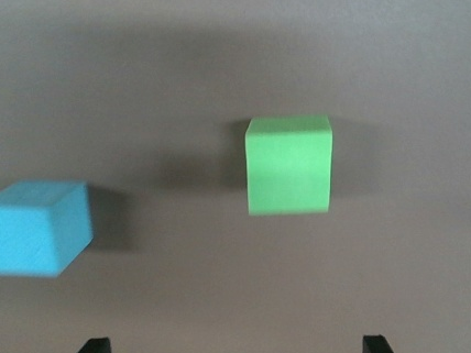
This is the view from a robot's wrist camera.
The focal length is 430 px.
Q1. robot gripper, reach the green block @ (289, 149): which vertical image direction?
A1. Up.

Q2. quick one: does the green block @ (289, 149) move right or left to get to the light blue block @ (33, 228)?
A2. Left.

